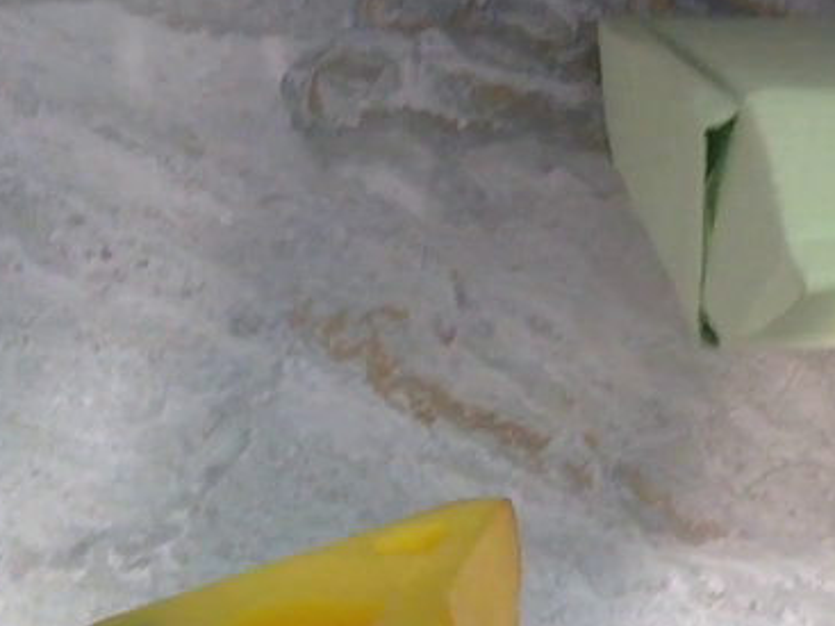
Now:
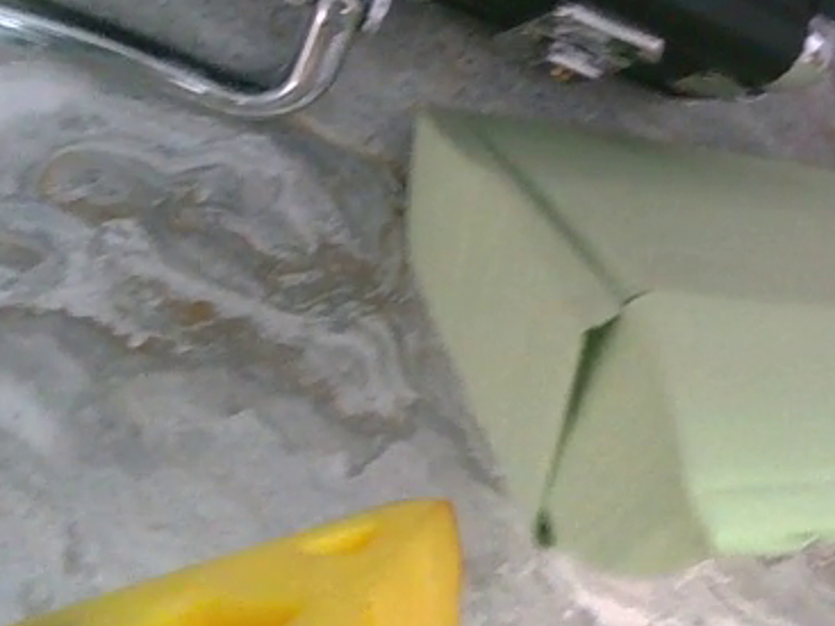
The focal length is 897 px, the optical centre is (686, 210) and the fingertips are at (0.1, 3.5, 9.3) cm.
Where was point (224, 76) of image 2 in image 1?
out of view
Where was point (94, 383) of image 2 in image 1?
[441, 160]
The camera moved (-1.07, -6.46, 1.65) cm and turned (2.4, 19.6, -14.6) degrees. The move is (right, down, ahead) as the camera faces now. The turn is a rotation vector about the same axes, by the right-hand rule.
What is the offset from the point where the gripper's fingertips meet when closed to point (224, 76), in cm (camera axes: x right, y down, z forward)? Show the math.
Match in image 1: out of view, so can't triangulate
Depth ~ 18.7 cm
Right of the camera ~ -9.8 cm
Down from the camera ~ -2.8 cm
From the fingertips = (right, down, depth) - fingertips = (-9.8, -2.8, 18.7) - (0.1, 3.5, 9.3) = (-9.9, -6.3, 9.4) cm
Would closing now pinch that exact spot? no
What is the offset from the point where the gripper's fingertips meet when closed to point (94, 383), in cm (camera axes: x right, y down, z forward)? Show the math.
Match in image 1: (441, 160)
Lens distortion: small
Without the rotation = (441, 160) rotated by (-2.4, -19.6, 14.6) degrees = (87, 79)
Parallax in y = 79 - 383 = -304 px
Pixels from centre = 79 - 210 = -131 px
Depth = (focal length * move down - pixels from centre * move ahead) / parallax = (897 * (-6.46) - (-131) * 1.65) / (-304) = (-5794.62 - (-216.15)) / (-304) = -5578.47 / (-304) = 18.4 cm
Right of the camera ~ -12.4 cm
Down from the camera ~ 3.6 cm
From the fingertips = (right, down, depth) - fingertips = (-12.4, 3.6, 18.4) - (0.1, 3.5, 9.3) = (-12.5, 0.1, 9.1) cm
Would closing now pinch that exact spot? no
